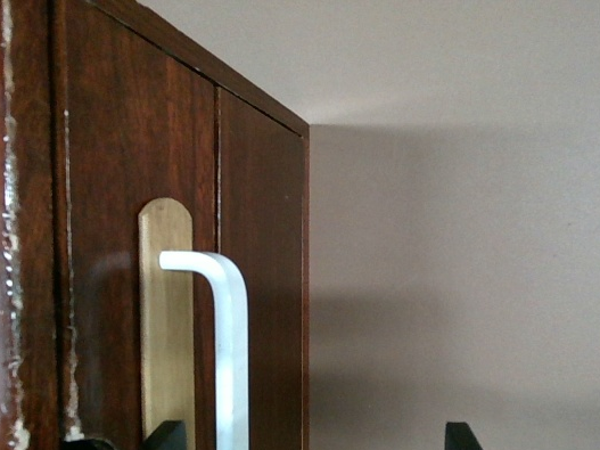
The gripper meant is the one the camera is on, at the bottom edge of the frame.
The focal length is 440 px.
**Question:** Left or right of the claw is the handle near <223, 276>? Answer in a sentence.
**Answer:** With the gripper as reference, the handle near <223, 276> sits to the left.

